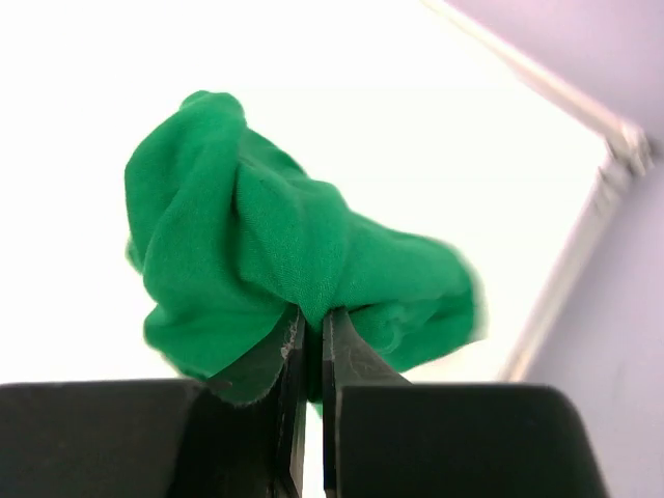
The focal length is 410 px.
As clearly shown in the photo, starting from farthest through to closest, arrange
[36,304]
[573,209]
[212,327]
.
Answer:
[573,209] → [36,304] → [212,327]

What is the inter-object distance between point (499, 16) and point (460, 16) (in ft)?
0.144

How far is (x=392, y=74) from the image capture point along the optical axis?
1.422ft

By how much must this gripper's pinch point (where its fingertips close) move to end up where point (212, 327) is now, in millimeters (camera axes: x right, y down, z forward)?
(-40, 9, 3)

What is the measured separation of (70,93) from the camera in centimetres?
40.4

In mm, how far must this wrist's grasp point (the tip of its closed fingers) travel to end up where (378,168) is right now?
302

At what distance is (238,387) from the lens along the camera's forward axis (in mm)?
73

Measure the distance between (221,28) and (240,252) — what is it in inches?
14.59

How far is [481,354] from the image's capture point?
0.428 metres

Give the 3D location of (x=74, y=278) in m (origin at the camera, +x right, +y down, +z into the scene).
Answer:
(-0.254, 0.026, 0.397)

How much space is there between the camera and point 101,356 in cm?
39.7

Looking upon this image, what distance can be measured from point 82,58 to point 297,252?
1.360 feet

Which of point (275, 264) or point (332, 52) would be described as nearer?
point (275, 264)

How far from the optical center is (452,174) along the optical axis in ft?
1.423

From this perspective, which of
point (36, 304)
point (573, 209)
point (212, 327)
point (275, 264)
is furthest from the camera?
point (573, 209)

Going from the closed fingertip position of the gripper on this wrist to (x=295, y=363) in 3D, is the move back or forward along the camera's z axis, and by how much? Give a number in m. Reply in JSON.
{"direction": "back", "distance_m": 0.060}

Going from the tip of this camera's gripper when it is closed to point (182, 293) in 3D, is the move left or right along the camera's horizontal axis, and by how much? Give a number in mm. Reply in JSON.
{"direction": "left", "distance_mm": 48}

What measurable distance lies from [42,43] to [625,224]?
0.644 metres

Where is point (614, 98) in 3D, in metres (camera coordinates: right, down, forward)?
(0.289, -0.159, 0.417)

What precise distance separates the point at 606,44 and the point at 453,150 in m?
0.159

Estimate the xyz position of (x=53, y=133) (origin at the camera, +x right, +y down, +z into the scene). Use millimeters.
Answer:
(-277, -117, 401)

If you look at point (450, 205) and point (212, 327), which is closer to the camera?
point (212, 327)

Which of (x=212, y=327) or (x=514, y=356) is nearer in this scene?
(x=212, y=327)

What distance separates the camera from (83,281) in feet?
1.305

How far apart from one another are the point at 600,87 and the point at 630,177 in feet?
0.368

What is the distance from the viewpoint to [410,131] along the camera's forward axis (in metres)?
0.432

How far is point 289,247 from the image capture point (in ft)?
0.428
